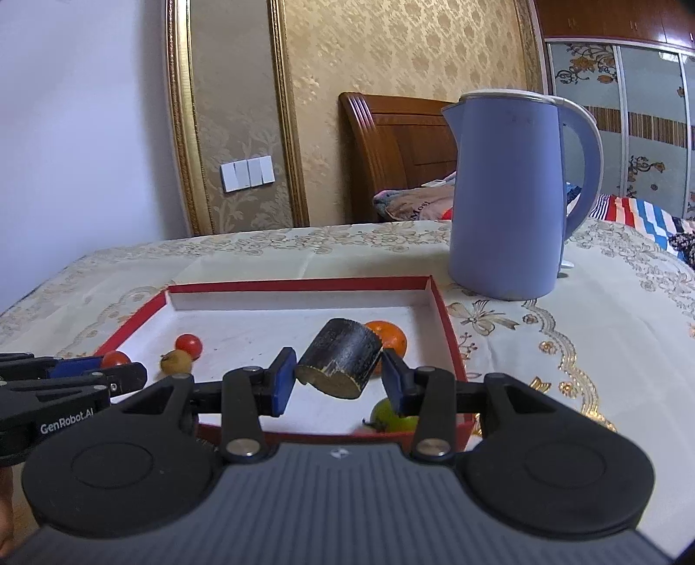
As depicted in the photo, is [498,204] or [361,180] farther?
[361,180]

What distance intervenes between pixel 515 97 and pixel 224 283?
382 mm

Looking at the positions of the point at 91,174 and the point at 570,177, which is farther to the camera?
the point at 570,177

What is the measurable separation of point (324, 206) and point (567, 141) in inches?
120.31

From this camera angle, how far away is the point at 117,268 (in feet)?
1.858

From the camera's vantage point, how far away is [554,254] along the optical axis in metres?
0.320

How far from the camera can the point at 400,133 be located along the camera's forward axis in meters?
1.259

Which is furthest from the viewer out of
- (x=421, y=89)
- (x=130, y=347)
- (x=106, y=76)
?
(x=421, y=89)

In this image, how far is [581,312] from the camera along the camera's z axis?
0.285 m

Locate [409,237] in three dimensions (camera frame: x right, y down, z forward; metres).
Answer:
(0.124, -0.066, 0.552)

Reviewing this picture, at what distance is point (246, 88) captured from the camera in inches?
35.20

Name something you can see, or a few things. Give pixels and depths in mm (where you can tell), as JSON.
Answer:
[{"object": "orange", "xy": [393, 337], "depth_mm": 249}, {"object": "patterned tablecloth", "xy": [587, 313], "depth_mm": 282}, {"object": "green fruit", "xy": [387, 416]}, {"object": "tall blue kettle", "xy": [508, 196], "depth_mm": 304}, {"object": "wooden bed headboard", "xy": [391, 144], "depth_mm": 1231}]

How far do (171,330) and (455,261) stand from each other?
352 millimetres

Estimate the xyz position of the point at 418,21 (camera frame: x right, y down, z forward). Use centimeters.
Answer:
(41.1, -130.9, 125.3)

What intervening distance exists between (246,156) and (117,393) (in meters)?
0.955

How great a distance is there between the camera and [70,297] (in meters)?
0.458

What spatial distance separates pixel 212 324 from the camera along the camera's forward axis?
1.128 feet

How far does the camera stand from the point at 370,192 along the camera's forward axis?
1.192 m
